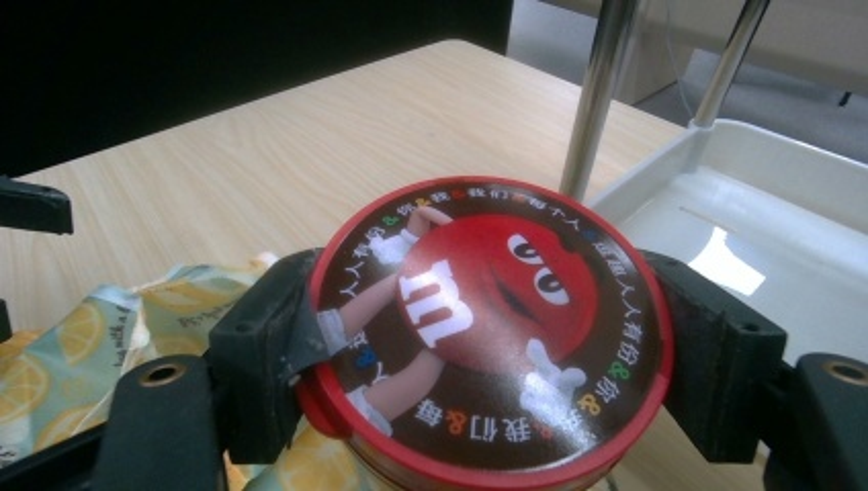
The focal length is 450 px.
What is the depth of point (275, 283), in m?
0.080
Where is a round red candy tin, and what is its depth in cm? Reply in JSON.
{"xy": [490, 383], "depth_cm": 7.0}
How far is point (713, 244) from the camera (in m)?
0.286
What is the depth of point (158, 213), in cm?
35.6
